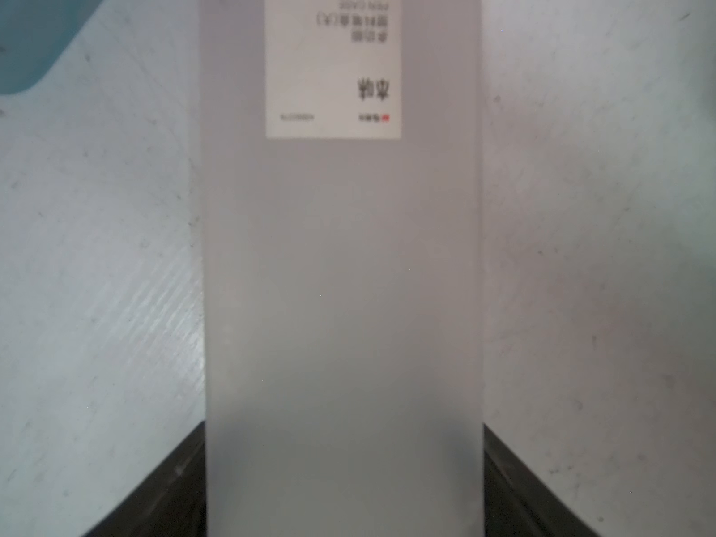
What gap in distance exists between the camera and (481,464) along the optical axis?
0.078 m

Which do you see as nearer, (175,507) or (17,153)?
(175,507)

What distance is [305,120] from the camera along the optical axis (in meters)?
0.074

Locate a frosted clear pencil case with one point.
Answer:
(342, 289)

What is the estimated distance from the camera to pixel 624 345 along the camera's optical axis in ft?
0.336

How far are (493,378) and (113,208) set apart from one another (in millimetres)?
131

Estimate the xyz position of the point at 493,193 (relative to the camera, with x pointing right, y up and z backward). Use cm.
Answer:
(4.4, 2.3, -9.9)

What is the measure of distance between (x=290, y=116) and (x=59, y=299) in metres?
0.088

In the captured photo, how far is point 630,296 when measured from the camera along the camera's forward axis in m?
0.102

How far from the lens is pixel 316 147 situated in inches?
2.96

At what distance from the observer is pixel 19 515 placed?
0.301 feet

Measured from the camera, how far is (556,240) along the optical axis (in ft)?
0.330

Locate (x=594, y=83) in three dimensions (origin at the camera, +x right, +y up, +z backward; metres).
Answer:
(0.077, 0.056, -0.099)

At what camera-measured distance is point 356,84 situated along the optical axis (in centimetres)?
7.5

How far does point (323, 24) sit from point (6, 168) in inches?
4.06

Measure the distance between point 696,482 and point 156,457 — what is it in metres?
0.181

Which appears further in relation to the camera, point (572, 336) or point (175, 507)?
point (572, 336)

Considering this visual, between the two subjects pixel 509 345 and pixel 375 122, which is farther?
pixel 509 345
